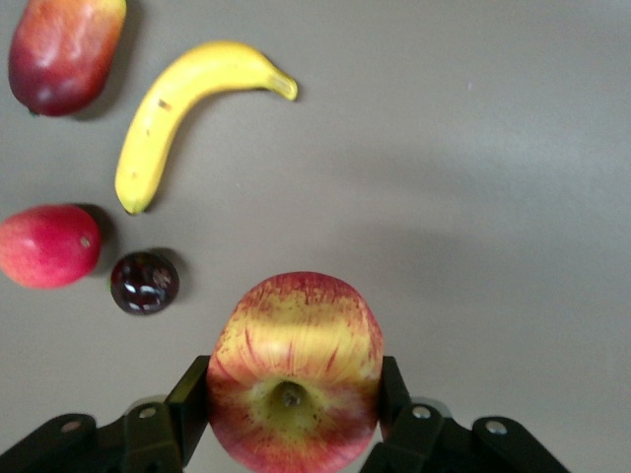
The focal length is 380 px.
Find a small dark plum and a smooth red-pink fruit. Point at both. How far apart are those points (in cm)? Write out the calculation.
Small dark plum: pixel (143, 281), depth ≈ 33.6 cm
Smooth red-pink fruit: pixel (44, 245), depth ≈ 31.0 cm
Gap in the image plane ≈ 7.6 cm
Depth gap = 33.6 - 31.0 = 2.6 cm
Total distance = √(gap in the image plane² + depth gap²) = √(7.6² + 2.6²) = 8.0 cm
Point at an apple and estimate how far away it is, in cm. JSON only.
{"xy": [296, 369], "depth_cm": 12.3}
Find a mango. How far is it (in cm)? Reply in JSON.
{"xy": [63, 48], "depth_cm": 28.7}
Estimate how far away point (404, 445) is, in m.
0.093
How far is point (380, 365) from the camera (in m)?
0.136
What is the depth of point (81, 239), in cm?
32.8
